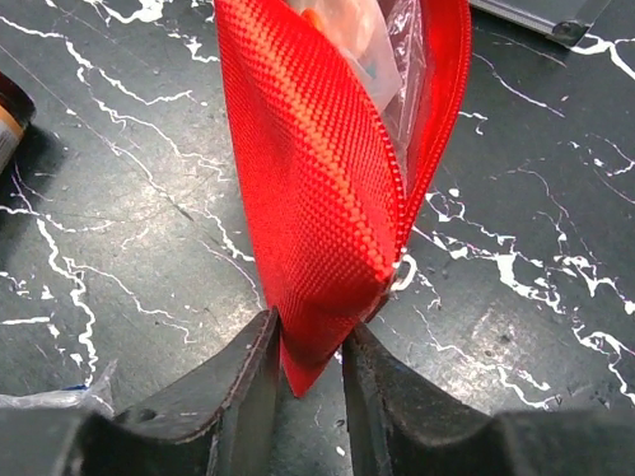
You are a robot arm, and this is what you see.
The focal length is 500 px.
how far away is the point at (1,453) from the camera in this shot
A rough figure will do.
3cm

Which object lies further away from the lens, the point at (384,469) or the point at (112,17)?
The point at (112,17)

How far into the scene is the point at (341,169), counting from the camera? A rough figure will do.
8cm

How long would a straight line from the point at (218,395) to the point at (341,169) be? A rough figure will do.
4cm

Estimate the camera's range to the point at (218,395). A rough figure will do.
9cm

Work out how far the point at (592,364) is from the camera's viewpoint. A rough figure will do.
20cm

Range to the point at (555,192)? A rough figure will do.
23cm

